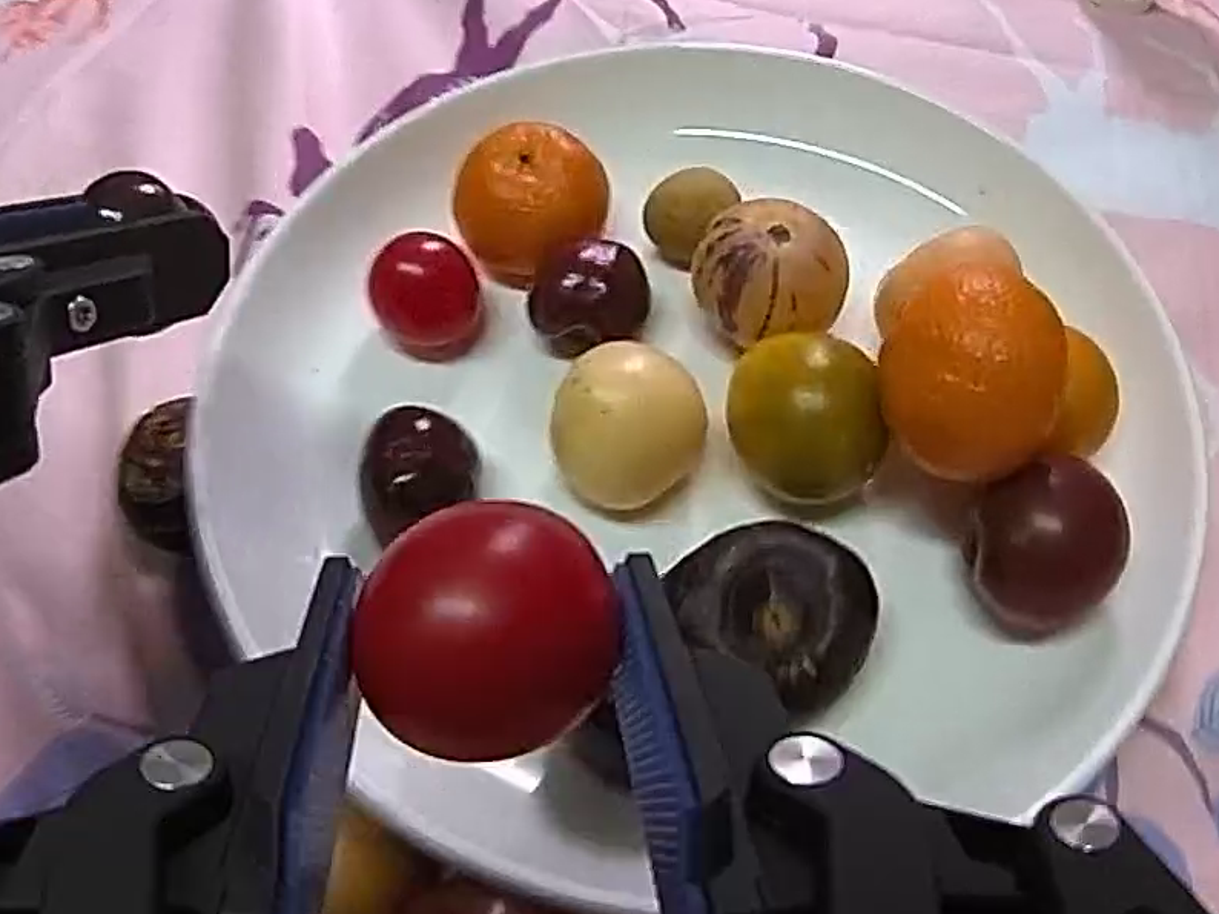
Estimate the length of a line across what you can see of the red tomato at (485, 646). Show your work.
Real size ~ 3.1 cm
Edges: (485, 501), (485, 761)
Size in pixels = 761 - 501 = 260 px
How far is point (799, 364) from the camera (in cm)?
20.5
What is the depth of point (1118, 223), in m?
0.265
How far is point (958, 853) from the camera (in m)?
0.065
